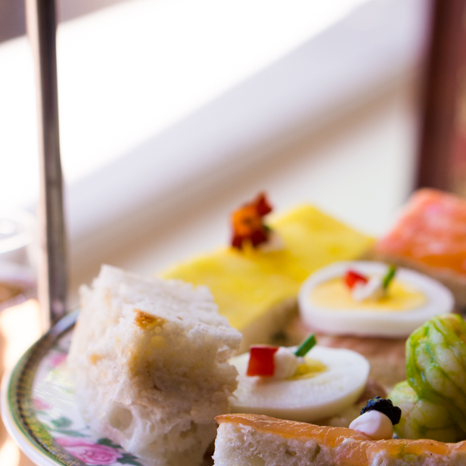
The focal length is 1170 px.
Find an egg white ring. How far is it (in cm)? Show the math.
Pixel: (374, 318)
Endpoints: (299, 305), (454, 301)
Size in pixels = sqrt((454 - 299)^2 + (305 - 301)^2) = 155 px
Actual size ≈ 4.8 cm
Depth = focal length * actual size / size in pixels = 1170 * 4.8 / 155 = 36.2 cm
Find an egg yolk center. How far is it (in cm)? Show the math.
Pixel: (384, 304)
Endpoints: (310, 296), (427, 299)
Size in pixels = sqrt((427 - 310)^2 + (299 - 296)^2) = 117 px
Actual size ≈ 3.7 cm
Depth = focal length * actual size / size in pixels = 1170 * 3.7 / 117 = 37.0 cm
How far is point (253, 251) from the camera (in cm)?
39.2
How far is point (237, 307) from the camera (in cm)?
36.0
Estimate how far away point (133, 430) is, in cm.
27.5
